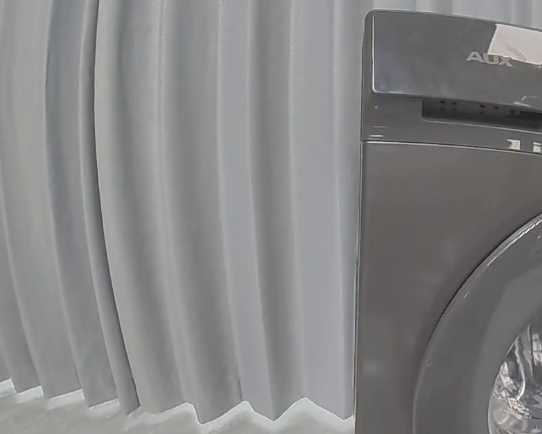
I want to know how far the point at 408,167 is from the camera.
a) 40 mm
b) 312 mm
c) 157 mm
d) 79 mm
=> b)
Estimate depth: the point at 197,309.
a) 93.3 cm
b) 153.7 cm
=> a)
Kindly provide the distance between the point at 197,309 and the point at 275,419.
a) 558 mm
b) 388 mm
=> b)
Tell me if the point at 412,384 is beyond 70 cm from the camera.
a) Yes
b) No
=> b)
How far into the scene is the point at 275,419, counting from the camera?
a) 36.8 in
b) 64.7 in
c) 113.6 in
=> a)
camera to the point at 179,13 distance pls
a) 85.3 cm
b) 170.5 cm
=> a)
